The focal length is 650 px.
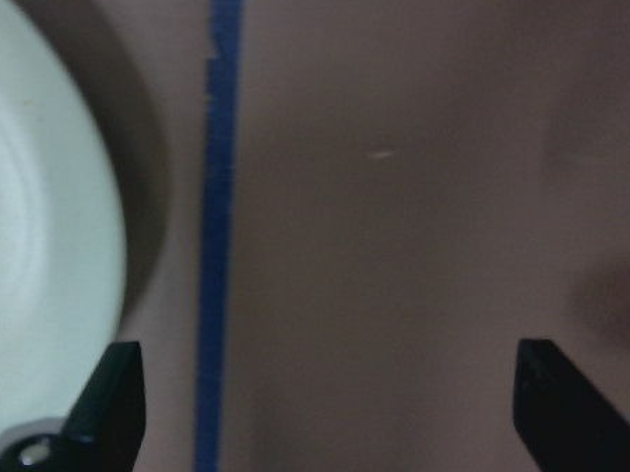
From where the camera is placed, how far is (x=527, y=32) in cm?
18.5

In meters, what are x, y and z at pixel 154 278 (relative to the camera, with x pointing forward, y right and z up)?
(0.219, -0.054, -0.014)

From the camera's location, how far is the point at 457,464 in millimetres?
252

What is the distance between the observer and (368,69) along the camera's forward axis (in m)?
0.190

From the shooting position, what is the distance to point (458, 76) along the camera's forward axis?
0.625 ft

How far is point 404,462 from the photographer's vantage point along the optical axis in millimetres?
252

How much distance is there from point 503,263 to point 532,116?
4.9 cm

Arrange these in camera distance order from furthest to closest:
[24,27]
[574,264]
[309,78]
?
1. [574,264]
2. [309,78]
3. [24,27]

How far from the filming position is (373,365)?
23.4 centimetres

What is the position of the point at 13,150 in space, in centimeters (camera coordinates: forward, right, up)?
(19.3, -9.2, 2.6)

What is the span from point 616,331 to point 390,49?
4.88 inches

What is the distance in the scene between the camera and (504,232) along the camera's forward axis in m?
0.212

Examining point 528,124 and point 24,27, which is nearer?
point 24,27

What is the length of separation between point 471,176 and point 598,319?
0.069 meters

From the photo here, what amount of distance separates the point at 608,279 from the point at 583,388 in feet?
0.349

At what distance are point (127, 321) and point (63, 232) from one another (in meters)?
0.042

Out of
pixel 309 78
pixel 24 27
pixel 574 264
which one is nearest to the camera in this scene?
pixel 24 27

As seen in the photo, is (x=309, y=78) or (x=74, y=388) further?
(x=74, y=388)

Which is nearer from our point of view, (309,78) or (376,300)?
(309,78)

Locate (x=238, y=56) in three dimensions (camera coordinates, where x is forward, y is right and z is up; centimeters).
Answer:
(18.8, -2.2, 5.3)

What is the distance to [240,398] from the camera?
0.240m

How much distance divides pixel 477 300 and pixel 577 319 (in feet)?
0.114

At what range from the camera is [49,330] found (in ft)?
0.710
